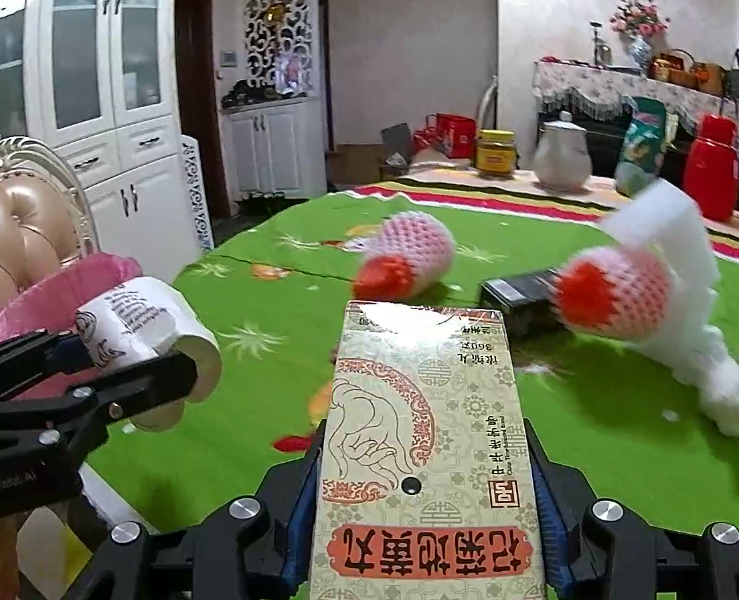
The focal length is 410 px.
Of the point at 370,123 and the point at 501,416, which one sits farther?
the point at 370,123

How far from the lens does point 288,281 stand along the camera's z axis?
445 mm

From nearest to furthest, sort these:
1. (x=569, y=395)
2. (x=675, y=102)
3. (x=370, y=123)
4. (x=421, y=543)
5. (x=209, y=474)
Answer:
(x=421, y=543) → (x=209, y=474) → (x=569, y=395) → (x=675, y=102) → (x=370, y=123)

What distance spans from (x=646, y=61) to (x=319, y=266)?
8.770 feet

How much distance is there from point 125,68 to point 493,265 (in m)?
1.884

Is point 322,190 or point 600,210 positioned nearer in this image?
point 600,210

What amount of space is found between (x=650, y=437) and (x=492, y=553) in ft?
0.680

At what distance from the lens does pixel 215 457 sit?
0.231 m

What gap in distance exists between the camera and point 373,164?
13.529ft

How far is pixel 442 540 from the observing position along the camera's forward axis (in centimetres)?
7.7

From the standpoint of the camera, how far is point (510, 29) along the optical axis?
2221 mm

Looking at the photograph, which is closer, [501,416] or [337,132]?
[501,416]

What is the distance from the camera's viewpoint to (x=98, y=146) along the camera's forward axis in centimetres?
138.6

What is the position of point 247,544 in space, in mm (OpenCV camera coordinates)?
(-26, 47, 68)

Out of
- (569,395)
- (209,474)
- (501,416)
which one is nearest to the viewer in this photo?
(501,416)

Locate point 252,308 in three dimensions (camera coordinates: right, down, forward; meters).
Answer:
(-0.117, 0.007, 0.400)

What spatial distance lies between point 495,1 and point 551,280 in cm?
391.3

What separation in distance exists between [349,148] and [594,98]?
8.733 ft

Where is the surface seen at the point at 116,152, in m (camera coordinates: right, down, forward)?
(-1.134, -0.661, 1.490)

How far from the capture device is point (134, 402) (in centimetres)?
12.4

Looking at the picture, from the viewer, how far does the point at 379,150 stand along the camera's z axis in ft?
13.394

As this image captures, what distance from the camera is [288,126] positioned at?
3.113m

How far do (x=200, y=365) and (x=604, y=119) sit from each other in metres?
2.598
